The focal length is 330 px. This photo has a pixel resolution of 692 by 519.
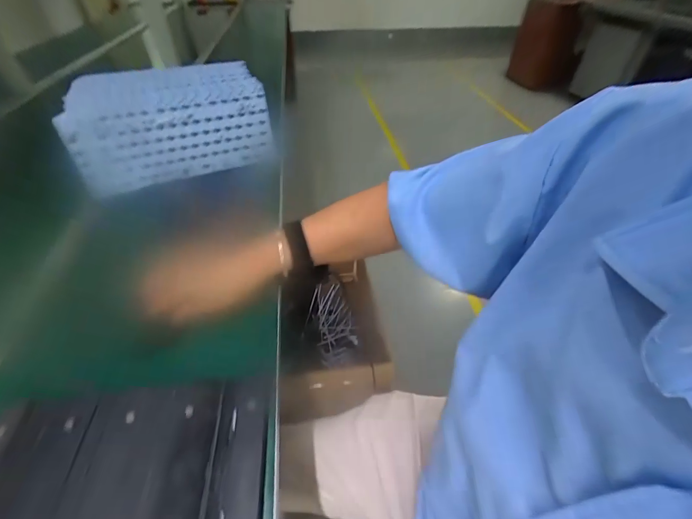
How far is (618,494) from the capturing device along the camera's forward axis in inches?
6.23

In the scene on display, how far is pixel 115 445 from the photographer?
0.289m

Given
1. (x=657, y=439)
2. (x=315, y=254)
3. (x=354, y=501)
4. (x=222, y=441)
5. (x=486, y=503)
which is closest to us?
(x=657, y=439)

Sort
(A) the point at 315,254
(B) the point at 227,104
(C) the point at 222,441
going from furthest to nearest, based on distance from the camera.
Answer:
(B) the point at 227,104, (A) the point at 315,254, (C) the point at 222,441

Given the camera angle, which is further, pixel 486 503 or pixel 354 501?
pixel 354 501

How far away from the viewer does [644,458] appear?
0.477 ft

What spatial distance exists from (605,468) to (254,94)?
2.082ft

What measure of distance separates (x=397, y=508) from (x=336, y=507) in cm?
8.6

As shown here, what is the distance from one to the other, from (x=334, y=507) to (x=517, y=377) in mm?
377

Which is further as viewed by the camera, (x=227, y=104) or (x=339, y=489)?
(x=227, y=104)

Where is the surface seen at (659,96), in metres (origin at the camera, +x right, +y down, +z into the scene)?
(0.165, -0.086, 0.173)

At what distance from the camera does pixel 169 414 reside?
0.307 metres

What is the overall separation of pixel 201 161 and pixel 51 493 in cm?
48.7

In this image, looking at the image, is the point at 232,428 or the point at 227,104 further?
the point at 227,104

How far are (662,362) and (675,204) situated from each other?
0.271 feet

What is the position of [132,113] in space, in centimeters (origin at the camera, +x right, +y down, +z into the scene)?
(-33.7, -23.1, 51.6)

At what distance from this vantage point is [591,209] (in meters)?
0.195

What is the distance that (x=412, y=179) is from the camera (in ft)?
1.137

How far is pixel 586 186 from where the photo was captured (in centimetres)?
19.8

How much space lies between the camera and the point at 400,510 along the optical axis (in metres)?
0.439

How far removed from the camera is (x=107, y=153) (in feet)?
1.688

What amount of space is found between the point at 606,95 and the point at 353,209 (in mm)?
229

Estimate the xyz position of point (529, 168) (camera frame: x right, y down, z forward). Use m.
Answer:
(0.133, -0.066, 0.237)
